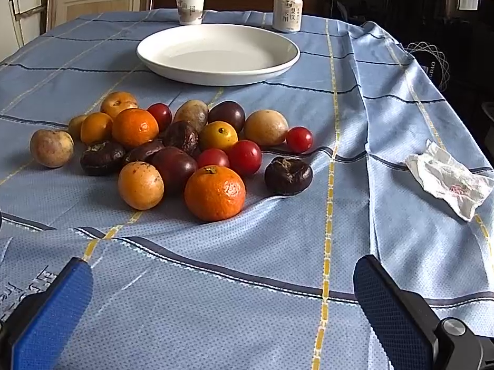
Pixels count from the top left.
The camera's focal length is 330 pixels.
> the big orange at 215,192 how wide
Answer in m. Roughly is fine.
Roughly 0.05 metres.
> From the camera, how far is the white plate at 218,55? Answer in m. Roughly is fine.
Roughly 0.54 metres.
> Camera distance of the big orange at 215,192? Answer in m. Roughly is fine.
Roughly 0.24 metres.
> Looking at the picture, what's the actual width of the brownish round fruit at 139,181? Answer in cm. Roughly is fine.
Roughly 4 centimetres.
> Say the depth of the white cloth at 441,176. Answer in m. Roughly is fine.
Roughly 0.29 metres.
